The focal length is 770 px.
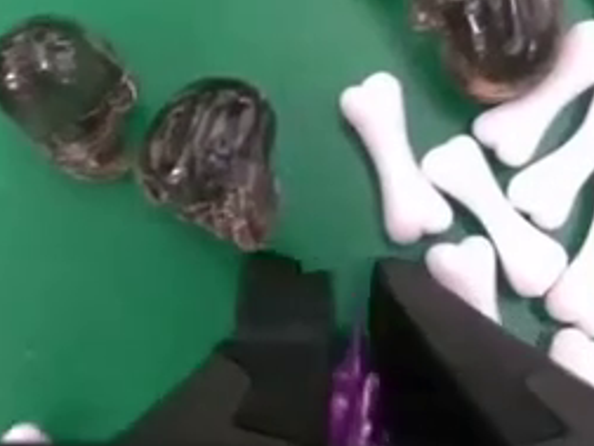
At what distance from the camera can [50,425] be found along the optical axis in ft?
0.363

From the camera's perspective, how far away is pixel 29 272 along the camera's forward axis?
0.374 feet

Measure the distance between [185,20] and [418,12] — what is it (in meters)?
0.036

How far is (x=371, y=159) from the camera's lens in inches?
4.48

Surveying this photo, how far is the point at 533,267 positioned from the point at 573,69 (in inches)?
1.17

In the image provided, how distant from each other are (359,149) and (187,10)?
3.5 centimetres

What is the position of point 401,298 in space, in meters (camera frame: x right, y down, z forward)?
(0.012, 0.009, 0.090)

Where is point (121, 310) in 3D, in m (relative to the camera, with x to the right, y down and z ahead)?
(-0.026, 0.013, 0.113)

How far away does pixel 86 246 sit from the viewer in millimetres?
114

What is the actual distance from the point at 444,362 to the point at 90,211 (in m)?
0.062

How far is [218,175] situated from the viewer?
0.329 ft

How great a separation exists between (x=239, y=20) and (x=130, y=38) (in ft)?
0.057

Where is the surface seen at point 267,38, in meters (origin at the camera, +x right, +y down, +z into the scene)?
(-0.005, -0.029, 0.117)

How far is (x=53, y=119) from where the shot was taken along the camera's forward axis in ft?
0.337

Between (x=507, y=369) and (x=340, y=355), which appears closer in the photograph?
(x=507, y=369)

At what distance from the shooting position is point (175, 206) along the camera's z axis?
0.104 m

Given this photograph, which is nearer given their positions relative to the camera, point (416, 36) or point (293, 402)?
point (293, 402)

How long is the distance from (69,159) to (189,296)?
26 mm

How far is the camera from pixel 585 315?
10.7 cm

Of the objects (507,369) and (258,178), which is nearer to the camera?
(507,369)

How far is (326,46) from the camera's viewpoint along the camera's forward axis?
116mm
